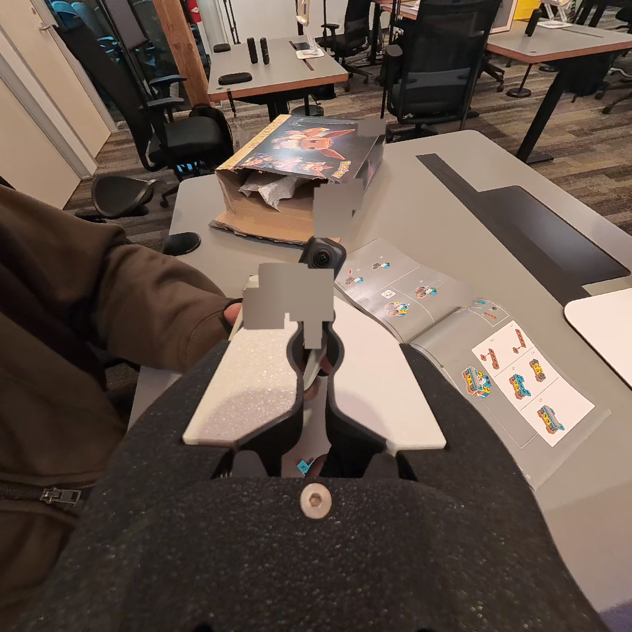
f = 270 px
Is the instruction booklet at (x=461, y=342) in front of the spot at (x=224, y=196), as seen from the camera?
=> yep
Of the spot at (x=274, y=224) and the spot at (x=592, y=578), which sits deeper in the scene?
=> the spot at (x=274, y=224)
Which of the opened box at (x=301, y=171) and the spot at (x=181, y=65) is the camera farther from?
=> the spot at (x=181, y=65)
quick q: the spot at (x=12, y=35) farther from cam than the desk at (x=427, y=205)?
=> yep
